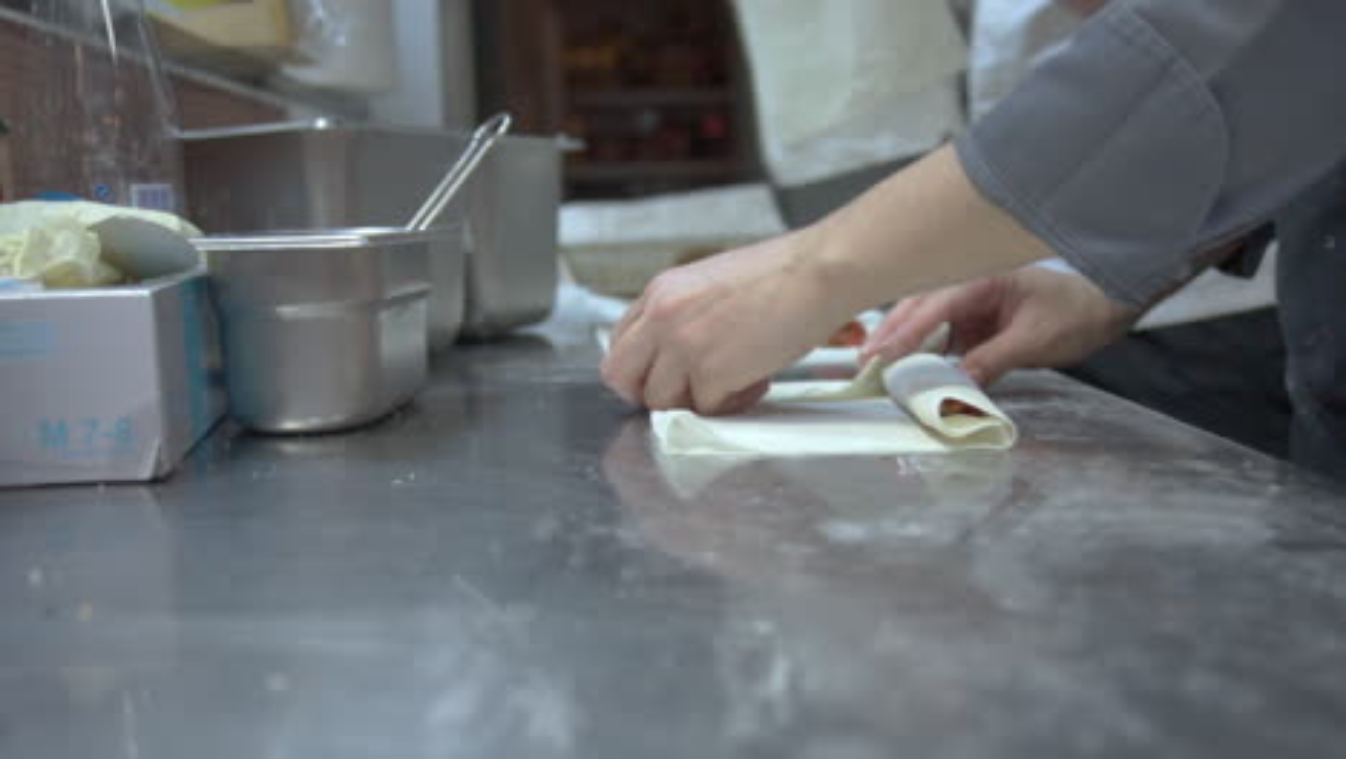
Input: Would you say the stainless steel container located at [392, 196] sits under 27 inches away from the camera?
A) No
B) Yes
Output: A) No
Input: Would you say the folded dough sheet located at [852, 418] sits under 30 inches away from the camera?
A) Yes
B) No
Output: B) No
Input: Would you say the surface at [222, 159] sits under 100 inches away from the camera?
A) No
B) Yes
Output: B) Yes
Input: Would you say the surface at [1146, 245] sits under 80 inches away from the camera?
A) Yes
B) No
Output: A) Yes
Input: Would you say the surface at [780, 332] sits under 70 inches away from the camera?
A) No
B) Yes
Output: B) Yes
